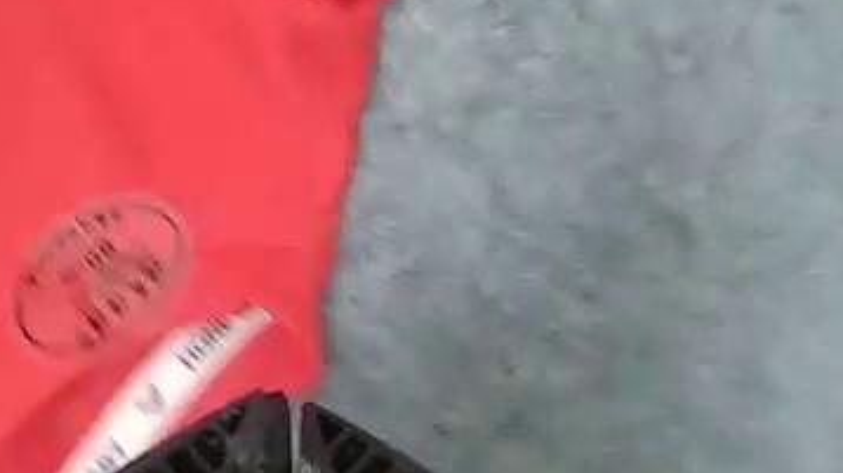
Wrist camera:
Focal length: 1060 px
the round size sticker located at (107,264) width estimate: 2.3 cm
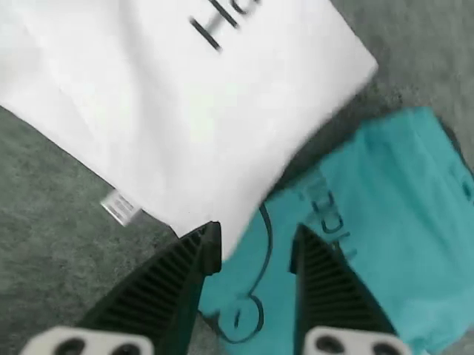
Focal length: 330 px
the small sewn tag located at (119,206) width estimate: 1.2 cm
